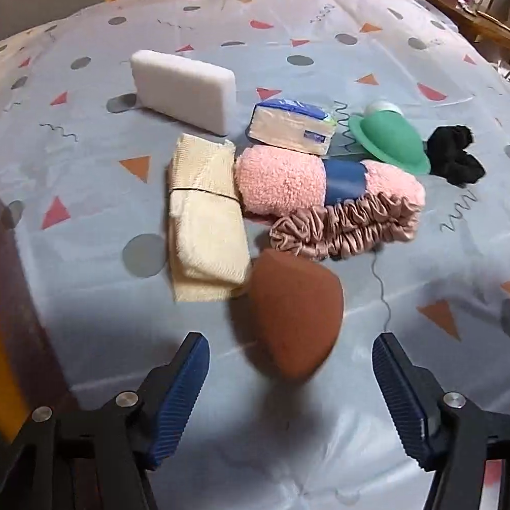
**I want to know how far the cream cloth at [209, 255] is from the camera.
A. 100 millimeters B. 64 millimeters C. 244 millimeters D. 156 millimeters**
D

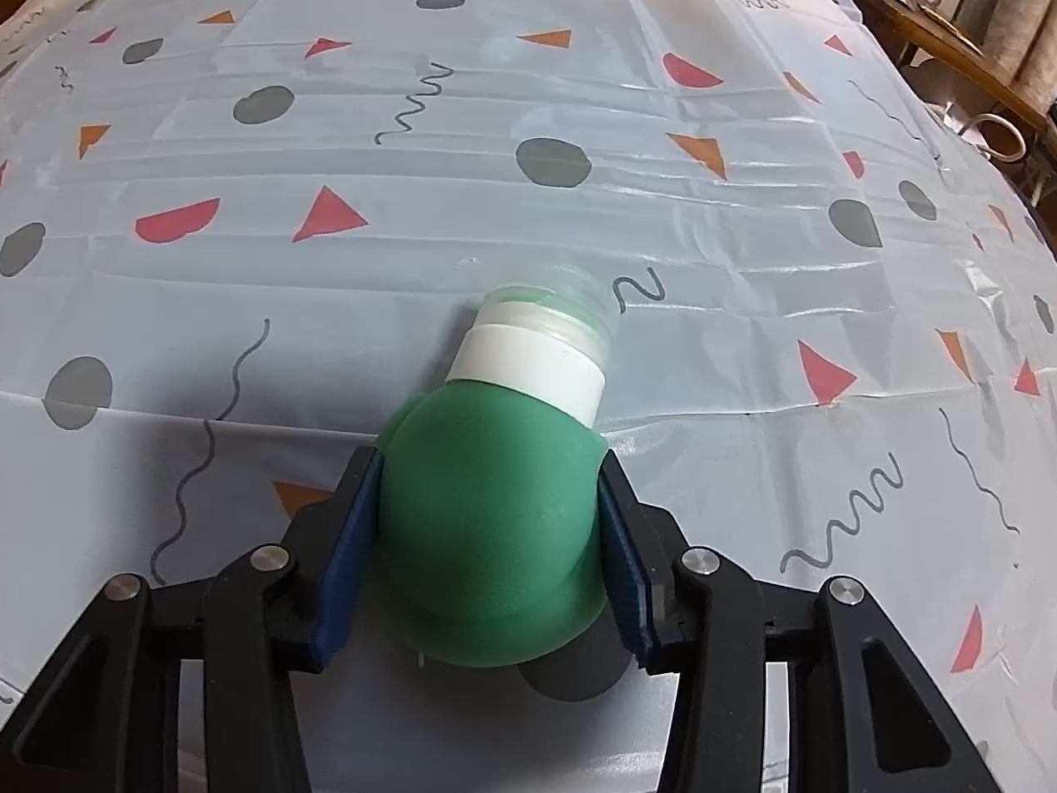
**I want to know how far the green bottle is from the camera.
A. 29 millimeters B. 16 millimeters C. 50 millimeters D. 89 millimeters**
D

